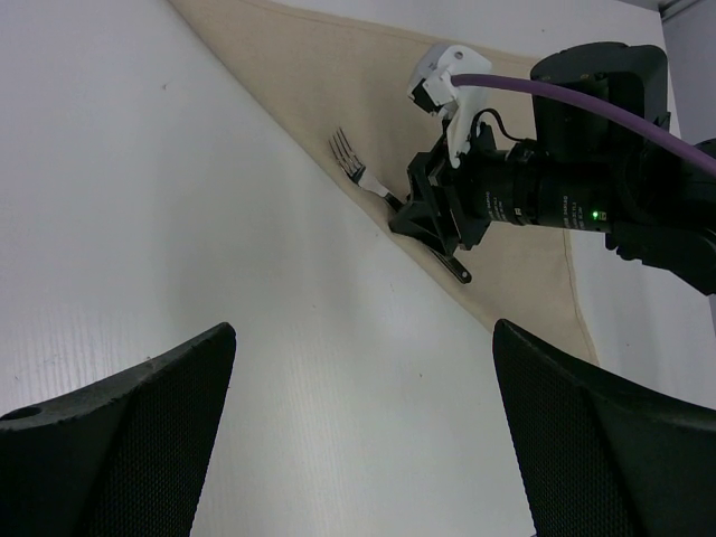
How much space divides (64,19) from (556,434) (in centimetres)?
44.4

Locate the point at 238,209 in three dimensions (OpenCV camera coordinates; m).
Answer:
(-0.111, -0.054, 0.388)

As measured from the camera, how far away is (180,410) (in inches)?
4.18

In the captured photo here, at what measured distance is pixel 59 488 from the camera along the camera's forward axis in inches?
2.58

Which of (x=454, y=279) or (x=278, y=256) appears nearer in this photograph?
(x=278, y=256)

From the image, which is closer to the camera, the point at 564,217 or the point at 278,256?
the point at 564,217

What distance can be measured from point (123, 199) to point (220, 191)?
7.7 cm

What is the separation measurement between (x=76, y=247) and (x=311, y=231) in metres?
0.190

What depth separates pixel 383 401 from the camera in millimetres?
428

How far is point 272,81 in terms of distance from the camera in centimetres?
41.1

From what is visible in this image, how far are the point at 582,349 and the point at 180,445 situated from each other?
0.555 metres

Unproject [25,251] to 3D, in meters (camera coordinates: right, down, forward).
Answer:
(-0.249, -0.014, 0.318)

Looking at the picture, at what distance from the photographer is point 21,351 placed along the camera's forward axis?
311mm

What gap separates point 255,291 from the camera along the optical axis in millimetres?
387

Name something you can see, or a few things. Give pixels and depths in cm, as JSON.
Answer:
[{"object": "tines", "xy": [348, 154], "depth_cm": 43.6}]

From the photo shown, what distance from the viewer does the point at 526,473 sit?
0.117 metres

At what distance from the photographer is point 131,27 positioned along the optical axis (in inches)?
14.38

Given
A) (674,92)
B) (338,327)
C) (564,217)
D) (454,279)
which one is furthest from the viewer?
(674,92)
